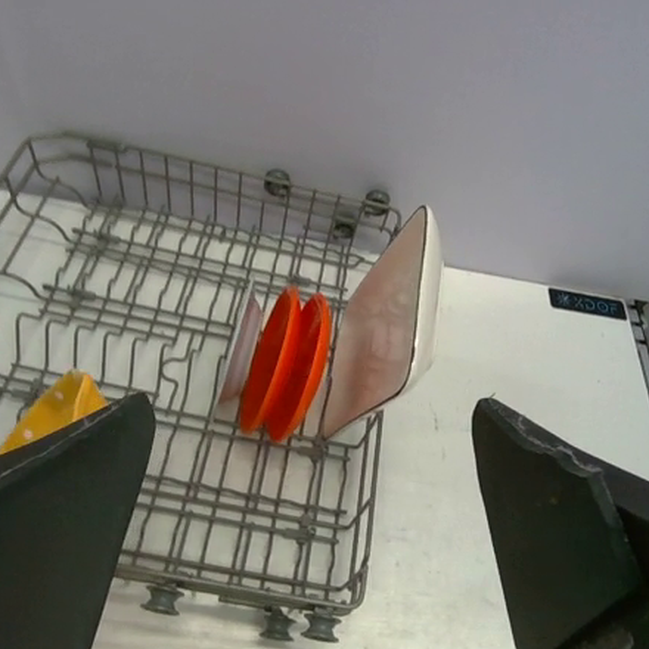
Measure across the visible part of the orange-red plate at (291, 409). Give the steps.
Actual size ≈ 13.1 cm
Edges: (280, 440), (325, 301)
Apparent size = √((325 - 280)² + (440 - 301)²) = 146 px
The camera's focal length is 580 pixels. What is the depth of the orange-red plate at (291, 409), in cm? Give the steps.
Distance = focal length · actual size / apparent size = 580 · 13.1 / 146 = 52.0 cm
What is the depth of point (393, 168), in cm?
65.6
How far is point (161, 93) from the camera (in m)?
0.594
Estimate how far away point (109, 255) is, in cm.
67.6
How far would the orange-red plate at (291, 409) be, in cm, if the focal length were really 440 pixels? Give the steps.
Distance = focal length · actual size / apparent size = 440 · 13.1 / 146 = 39.5 cm
